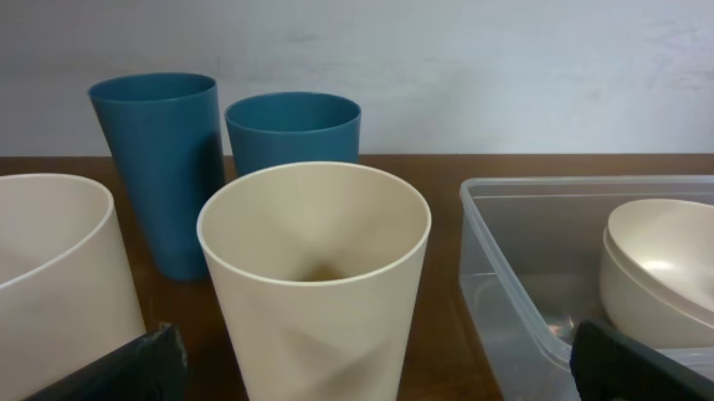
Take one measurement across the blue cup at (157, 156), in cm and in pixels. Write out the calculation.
Physical size ≈ 18.0 cm
Edges: (151, 75), (168, 278)
Size in the image = √((168 − 151)² + (278 − 75)²) = 204 px
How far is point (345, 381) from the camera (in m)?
0.160
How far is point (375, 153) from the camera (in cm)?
65.1
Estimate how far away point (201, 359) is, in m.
0.298
